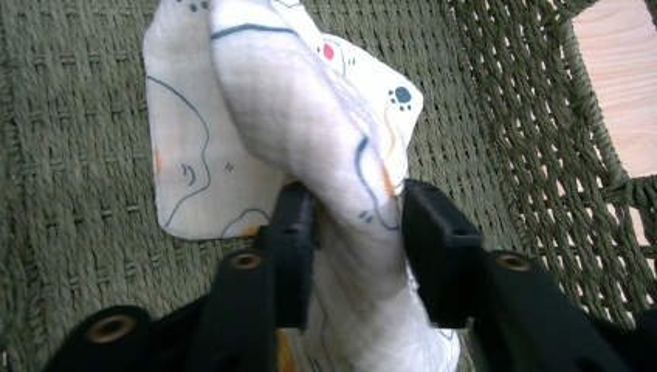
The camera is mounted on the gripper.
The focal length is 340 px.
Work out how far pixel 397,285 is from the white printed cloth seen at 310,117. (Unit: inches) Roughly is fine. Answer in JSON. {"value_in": 2}
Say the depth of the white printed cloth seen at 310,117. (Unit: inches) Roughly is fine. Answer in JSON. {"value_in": 4}
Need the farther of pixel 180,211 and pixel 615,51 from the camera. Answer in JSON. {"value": "pixel 615,51"}
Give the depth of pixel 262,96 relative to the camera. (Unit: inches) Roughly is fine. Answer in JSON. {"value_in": 4}
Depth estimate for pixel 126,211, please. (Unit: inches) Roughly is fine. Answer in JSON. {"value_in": 6}
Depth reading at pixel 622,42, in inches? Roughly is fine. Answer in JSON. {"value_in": 12}
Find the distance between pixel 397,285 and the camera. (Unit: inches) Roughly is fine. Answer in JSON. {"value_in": 4}
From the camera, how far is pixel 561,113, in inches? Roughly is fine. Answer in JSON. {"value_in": 7}
